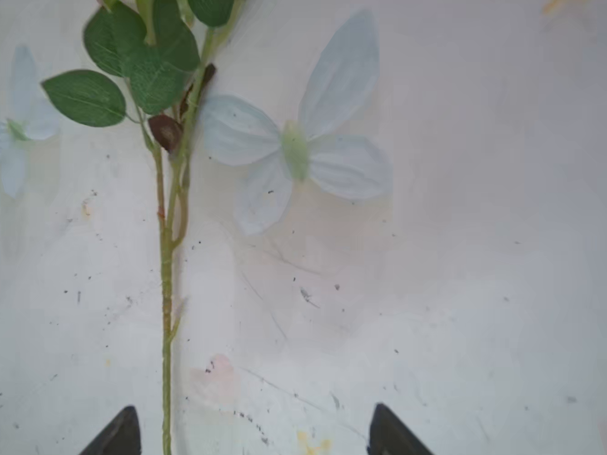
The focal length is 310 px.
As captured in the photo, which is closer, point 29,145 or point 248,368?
point 248,368

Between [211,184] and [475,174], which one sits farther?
[211,184]

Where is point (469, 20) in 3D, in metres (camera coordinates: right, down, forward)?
(0.071, -0.085, 0.153)

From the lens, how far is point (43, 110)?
0.700ft

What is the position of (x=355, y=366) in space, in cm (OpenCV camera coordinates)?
(2.5, 6.7, 16.0)

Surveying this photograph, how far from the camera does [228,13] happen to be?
16.6cm

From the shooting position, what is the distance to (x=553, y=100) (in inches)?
5.75

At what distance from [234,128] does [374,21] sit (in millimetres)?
85

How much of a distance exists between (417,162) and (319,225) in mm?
53

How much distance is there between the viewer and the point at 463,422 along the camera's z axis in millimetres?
149

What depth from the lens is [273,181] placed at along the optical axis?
171 millimetres

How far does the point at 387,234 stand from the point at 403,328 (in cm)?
4.3

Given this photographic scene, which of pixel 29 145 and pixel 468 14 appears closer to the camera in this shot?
pixel 468 14

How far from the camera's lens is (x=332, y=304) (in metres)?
0.163

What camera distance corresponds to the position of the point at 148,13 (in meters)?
0.152

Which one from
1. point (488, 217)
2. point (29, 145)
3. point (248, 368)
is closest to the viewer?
point (488, 217)

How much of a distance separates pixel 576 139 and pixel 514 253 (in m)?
0.047

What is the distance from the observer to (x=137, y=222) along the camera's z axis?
0.628 feet

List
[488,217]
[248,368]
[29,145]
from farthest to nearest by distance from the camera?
[29,145] → [248,368] → [488,217]

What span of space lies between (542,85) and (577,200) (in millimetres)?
46

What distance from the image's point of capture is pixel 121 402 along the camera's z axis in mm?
192

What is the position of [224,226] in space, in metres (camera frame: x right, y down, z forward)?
(-0.048, 0.000, 0.177)

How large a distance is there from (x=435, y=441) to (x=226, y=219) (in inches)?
5.84
